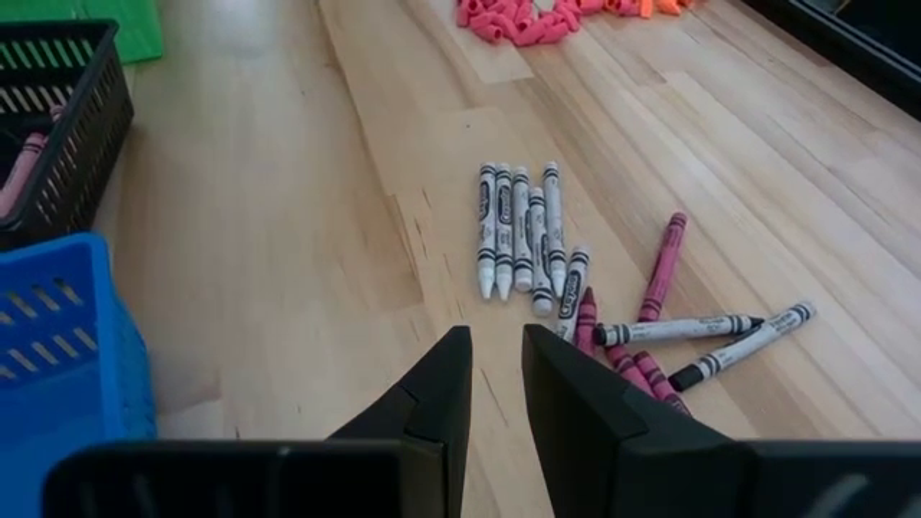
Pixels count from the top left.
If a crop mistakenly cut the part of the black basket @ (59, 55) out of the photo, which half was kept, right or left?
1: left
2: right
2
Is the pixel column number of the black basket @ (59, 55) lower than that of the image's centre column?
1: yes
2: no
1
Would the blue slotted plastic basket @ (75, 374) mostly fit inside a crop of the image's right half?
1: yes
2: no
2
